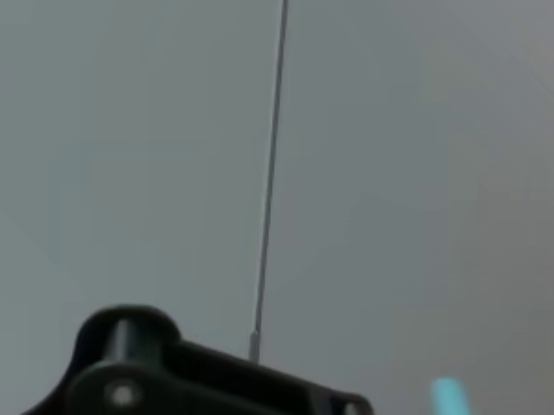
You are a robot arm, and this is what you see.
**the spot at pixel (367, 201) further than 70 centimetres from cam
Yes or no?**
No.

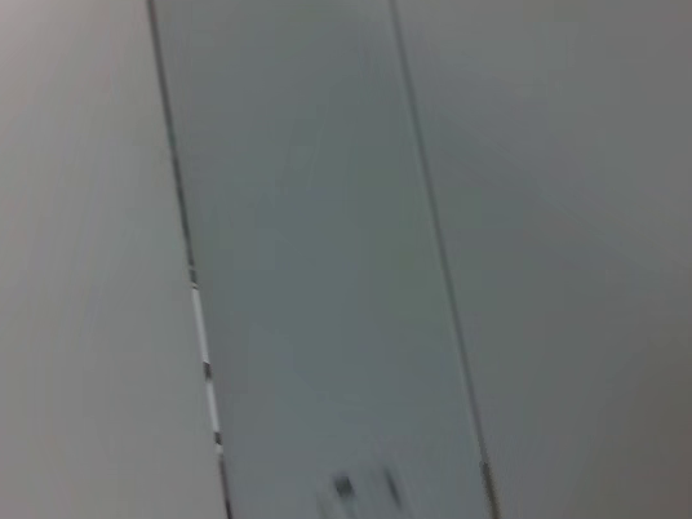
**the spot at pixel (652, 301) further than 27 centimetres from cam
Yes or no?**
Yes.

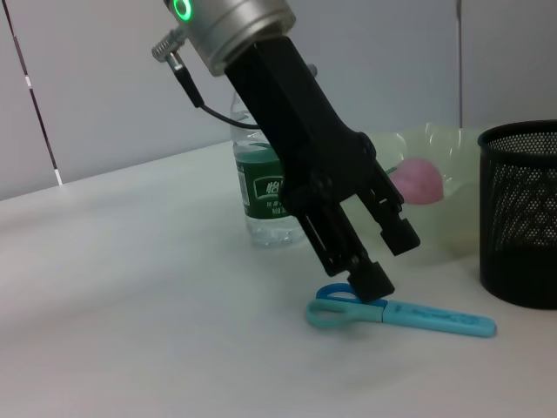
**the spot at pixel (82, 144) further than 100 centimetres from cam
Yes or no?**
No.

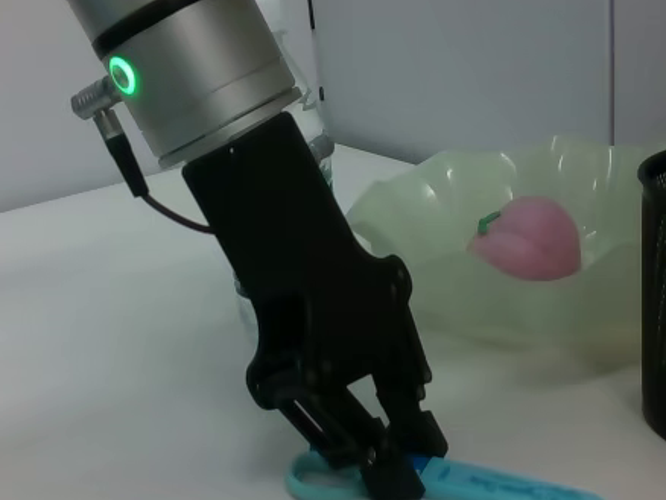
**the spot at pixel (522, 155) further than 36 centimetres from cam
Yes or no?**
Yes.

